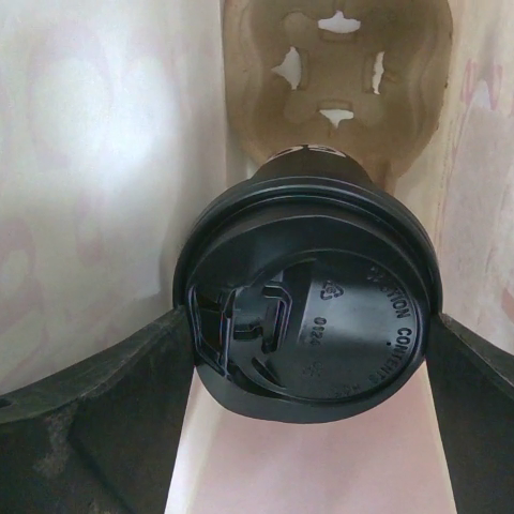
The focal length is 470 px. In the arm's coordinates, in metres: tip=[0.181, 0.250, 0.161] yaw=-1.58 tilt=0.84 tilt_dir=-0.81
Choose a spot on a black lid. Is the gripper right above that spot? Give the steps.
Black lid: at (307, 273)
Spot straight below the gripper: (310, 318)
Offset right in the image ≈ -0.008 m
Offset up in the image ≈ 0.020 m
Image right, in the arm's axes = (cos(yaw), sin(yaw)) = (cos(-1.58), sin(-1.58)) = (-0.009, -1.000)
Image up, in the arm's axes = (-sin(yaw), cos(yaw)) = (1.000, -0.009)
Move = offset right · image right + offset up · image up = -0.008 · (-0.009, -1.000) + 0.020 · (1.000, -0.009) = (0.020, 0.008) m
New position = tip + move = (0.181, 0.250) + (0.020, 0.008) = (0.201, 0.258) m
Distance to move = √(0.020² + 0.008²) = 0.022 m
Lined up (within 0.02 m)? 0.022 ≥ 0.02, so no
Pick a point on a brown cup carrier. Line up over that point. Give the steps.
Brown cup carrier: at (336, 63)
Spot straight below the gripper: (310, 318)
Offset right in the image ≈ 0.063 m
Offset up in the image ≈ 0.084 m
Image right, in the arm's axes = (cos(yaw), sin(yaw)) = (cos(-1.58), sin(-1.58)) = (-0.009, -1.000)
Image up, in the arm's axes = (-sin(yaw), cos(yaw)) = (1.000, -0.009)
Move = offset right · image right + offset up · image up = 0.063 · (-0.009, -1.000) + 0.084 · (1.000, -0.009) = (0.083, -0.064) m
New position = tip + move = (0.181, 0.250) + (0.083, -0.064) = (0.264, 0.186) m
Distance to move = √(0.083² + (-0.064)²) = 0.105 m
Lined up before the move (within 0.02 m)? 0.105 ≥ 0.02, so no
